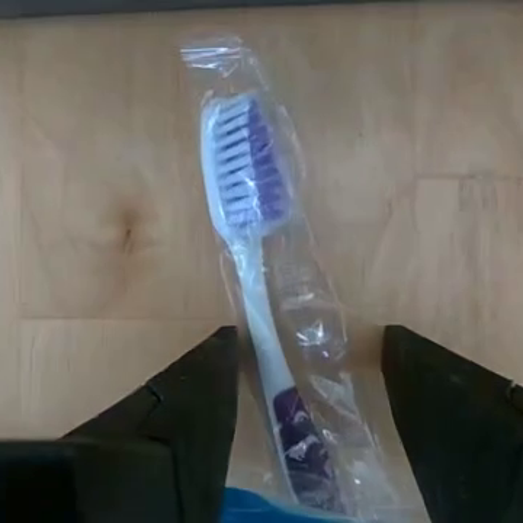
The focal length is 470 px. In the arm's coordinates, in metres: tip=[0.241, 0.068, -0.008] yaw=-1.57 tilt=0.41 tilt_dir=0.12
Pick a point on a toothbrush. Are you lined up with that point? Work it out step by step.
Toothbrush: pixel (247, 182)
Spot straight below the gripper: (308, 343)
Error right in the picture ~ -0.014 m
Error up in the picture ~ 0.036 m
Picture right, in the arm's axes = (cos(yaw), sin(yaw)) = (cos(-1.57), sin(-1.57)) = (0.001, -1.000)
Picture up, in the arm's axes = (-sin(yaw), cos(yaw)) = (1.000, 0.001)
Move = error right * picture right + error up * picture up = -0.014 * (0.001, -1.000) + 0.036 * (1.000, 0.001) = (0.036, 0.014) m
New position = tip + move = (0.241, 0.068) + (0.036, 0.014) = (0.277, 0.082) m
Distance to move = sqrt(0.036**2 + 0.014**2) = 0.039 m
Lined up (within 0.02 m)? 0.039 >= 0.02, so no
